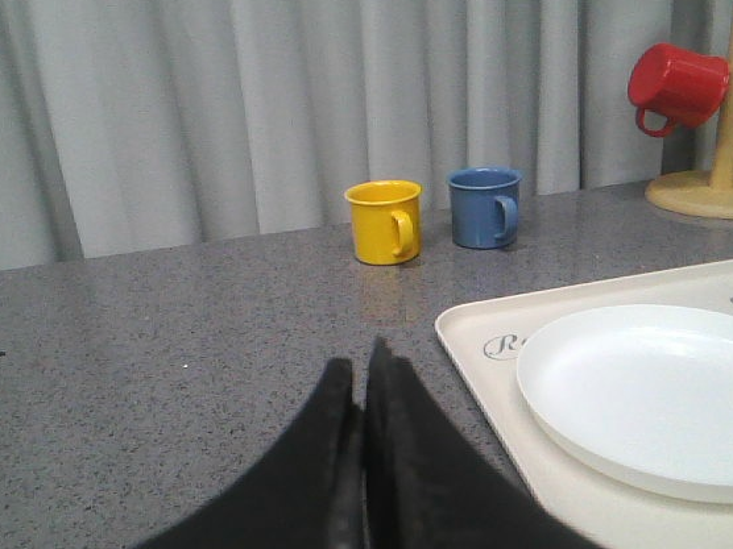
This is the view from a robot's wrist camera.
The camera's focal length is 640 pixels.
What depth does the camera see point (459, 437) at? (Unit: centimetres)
8.9 cm

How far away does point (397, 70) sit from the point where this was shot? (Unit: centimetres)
72.5 cm

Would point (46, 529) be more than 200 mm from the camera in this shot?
Yes

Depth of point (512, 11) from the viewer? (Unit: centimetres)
73.0 cm

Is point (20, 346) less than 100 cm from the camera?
Yes

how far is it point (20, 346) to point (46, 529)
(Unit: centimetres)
24.7 cm

